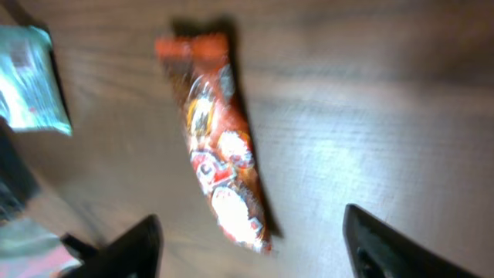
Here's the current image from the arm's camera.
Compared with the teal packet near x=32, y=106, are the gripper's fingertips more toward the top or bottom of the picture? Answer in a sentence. The gripper's fingertips are nearer the bottom of the picture than the teal packet near x=32, y=106.
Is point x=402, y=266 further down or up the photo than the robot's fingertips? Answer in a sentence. In the photo, point x=402, y=266 appears further down.
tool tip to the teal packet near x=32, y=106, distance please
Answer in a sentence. The Euclidean distance from the gripper fingertips to the teal packet is 0.277 metres.
